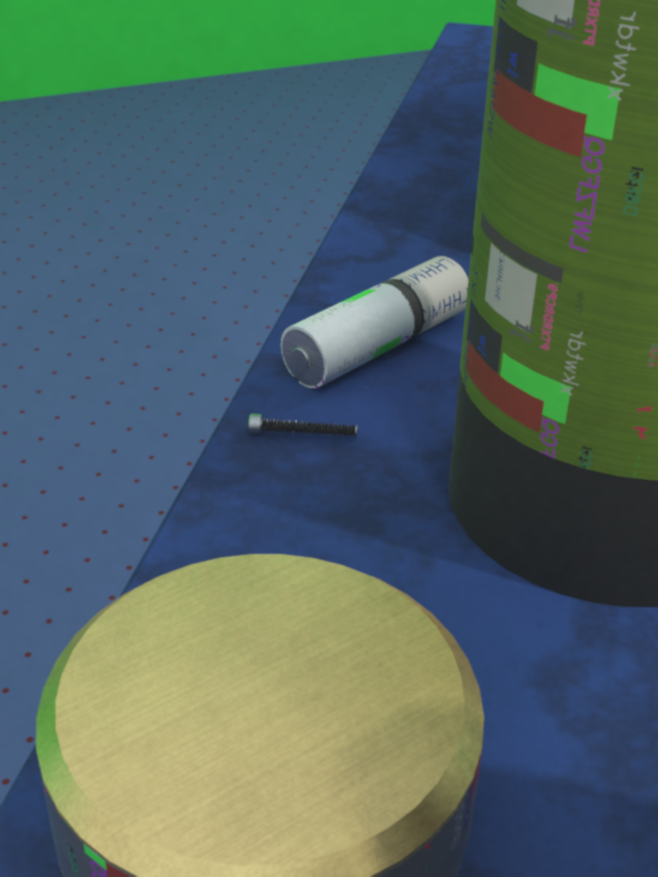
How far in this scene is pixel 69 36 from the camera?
269.3 centimetres

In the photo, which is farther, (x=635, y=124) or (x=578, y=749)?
(x=578, y=749)

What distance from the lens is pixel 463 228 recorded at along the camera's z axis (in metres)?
0.469

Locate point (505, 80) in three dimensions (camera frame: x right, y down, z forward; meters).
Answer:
(0.037, -0.076, 0.249)

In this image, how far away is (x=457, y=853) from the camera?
22.1cm

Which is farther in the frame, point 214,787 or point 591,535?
point 591,535

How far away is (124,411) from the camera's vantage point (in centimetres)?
169.3

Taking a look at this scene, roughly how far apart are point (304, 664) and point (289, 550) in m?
0.082

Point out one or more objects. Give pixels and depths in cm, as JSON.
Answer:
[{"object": "can", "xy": [261, 729], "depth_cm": 21.5}]

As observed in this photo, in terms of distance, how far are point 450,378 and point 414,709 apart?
175 mm

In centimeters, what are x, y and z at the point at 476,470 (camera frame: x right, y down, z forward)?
(3.8, 0.8, 30.1)

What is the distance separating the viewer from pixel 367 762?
21.0 centimetres

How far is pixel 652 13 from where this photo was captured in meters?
0.215

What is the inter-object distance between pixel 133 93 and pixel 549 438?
2671 millimetres

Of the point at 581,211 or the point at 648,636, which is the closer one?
the point at 581,211

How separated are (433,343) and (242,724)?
20.5 centimetres

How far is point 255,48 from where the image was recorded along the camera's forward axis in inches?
113.70

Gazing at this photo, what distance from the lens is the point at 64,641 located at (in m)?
1.321
